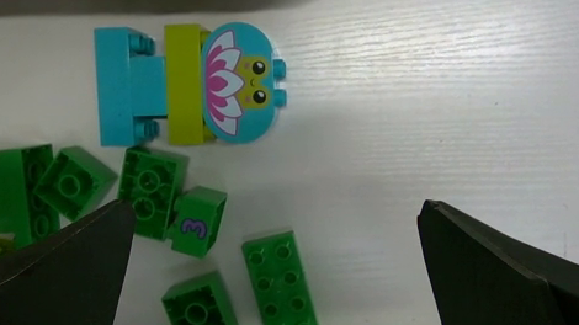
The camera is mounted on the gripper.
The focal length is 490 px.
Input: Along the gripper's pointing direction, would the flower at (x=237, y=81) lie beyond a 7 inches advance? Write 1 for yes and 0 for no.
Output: 0
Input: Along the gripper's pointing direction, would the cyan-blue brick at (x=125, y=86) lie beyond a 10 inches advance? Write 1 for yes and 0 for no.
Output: 0
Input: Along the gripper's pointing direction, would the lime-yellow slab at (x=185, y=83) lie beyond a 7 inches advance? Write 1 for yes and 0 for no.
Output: 0
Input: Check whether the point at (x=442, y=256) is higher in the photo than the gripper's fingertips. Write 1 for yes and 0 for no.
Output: 0.
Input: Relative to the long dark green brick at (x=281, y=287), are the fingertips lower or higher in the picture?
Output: Higher.
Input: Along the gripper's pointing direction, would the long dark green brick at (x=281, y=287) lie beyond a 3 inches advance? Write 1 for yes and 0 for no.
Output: 0
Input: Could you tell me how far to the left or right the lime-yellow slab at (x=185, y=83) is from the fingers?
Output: 4.7 centimetres to the left.
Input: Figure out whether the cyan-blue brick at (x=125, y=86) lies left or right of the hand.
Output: Left.
